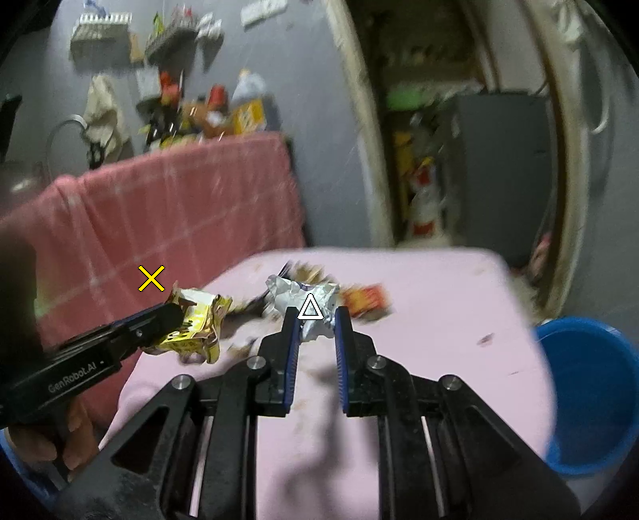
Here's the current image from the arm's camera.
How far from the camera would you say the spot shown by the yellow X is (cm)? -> ~31.9 cm.
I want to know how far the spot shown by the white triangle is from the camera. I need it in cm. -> ~16.0 cm.
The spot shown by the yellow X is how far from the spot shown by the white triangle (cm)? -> ~29.7 cm.
